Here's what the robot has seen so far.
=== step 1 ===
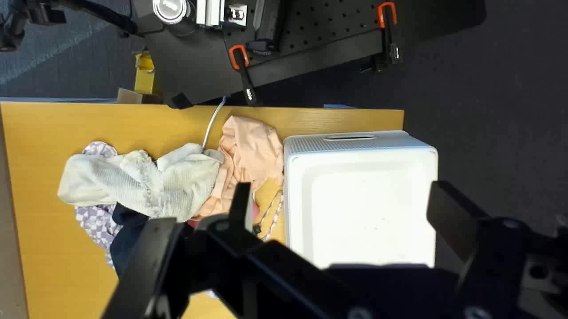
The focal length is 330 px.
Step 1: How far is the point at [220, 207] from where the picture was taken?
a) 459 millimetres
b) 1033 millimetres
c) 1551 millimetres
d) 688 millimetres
d) 688 millimetres
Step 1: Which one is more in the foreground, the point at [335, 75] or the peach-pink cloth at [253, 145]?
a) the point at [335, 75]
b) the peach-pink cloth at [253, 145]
b) the peach-pink cloth at [253, 145]
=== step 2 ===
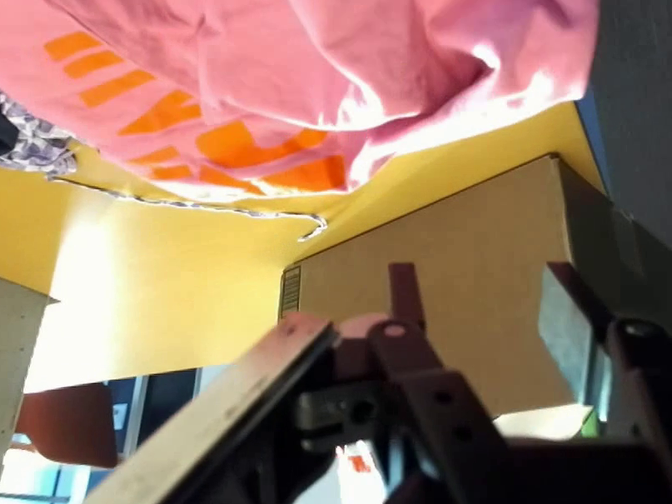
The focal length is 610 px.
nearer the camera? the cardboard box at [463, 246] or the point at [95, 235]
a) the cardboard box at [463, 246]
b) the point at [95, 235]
a) the cardboard box at [463, 246]
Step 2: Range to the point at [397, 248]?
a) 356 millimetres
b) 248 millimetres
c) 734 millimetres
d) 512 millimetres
c) 734 millimetres
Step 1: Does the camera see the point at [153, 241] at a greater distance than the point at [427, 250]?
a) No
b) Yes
a) No
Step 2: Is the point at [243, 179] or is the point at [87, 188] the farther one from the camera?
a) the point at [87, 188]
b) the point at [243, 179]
a) the point at [87, 188]
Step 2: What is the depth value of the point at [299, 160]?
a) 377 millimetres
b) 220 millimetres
a) 377 millimetres
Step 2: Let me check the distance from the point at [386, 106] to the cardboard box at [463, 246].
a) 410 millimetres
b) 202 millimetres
a) 410 millimetres
